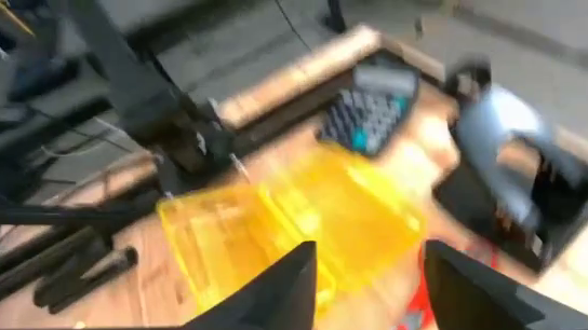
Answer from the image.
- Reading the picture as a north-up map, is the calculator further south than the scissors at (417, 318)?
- no
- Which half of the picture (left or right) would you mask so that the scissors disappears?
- right
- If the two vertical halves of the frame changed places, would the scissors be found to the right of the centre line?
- no
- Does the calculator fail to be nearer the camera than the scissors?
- yes
